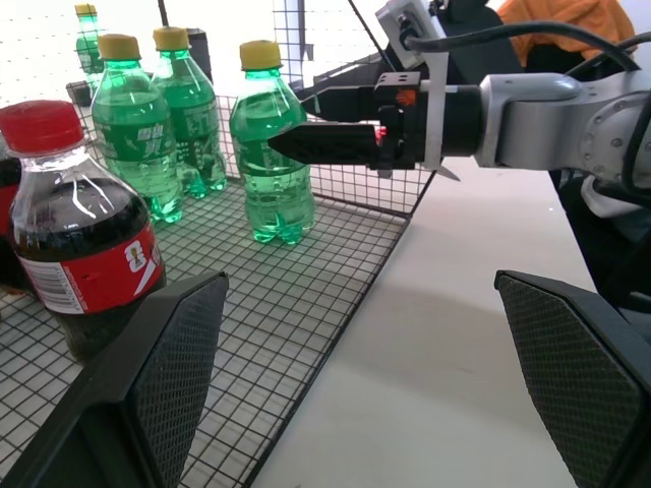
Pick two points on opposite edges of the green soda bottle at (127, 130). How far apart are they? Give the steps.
Actual size ≈ 6.1 cm
Endpoints: (97, 136), (170, 122)
Size in pixels = sqrt((170 - 97)^2 + (136 - 122)^2) = 74 px
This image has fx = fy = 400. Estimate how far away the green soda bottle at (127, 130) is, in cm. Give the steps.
Depth = focal length * actual size / size in pixels = 400 * 6.1 / 74 = 33.0 cm
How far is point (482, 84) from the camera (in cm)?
25.9
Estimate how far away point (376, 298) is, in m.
0.309
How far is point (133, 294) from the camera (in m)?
0.211
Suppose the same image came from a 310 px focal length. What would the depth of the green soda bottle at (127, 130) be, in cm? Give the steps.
Depth = focal length * actual size / size in pixels = 310 * 6.1 / 74 = 25.6 cm
